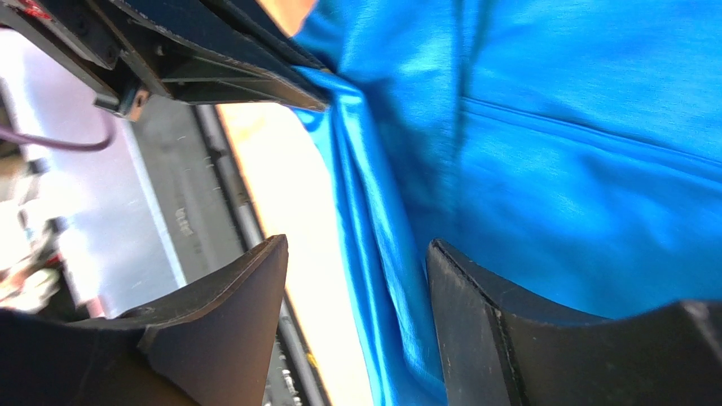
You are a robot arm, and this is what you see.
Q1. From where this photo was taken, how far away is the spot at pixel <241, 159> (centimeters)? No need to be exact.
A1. 28

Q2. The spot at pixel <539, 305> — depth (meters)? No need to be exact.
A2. 0.08

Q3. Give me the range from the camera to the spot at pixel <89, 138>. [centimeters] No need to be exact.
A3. 48

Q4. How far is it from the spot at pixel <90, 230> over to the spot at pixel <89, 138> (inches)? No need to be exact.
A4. 6

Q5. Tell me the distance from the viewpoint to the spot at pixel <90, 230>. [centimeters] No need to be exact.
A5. 56

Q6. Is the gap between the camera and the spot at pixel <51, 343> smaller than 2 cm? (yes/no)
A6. no

